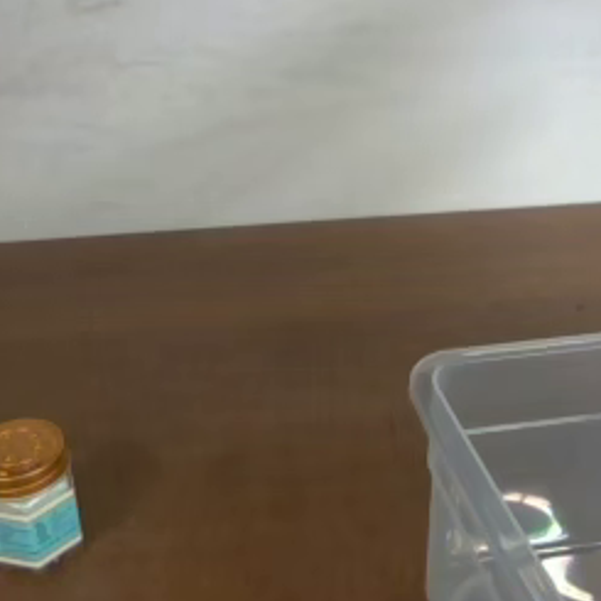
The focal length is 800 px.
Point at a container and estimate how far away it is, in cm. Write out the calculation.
Location: (18, 457)
Edges: (12, 420), (36, 568)
Apparent size = √((36 - 12)² + (568 - 420)²) = 150 px
True size ≈ 6.0 cm
Distance from the camera = focal length · true size / apparent size = 800 · 6.0 / 150 = 32.0 cm
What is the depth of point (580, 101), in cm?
60.8
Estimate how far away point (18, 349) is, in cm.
47.8
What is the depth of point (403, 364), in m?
0.45
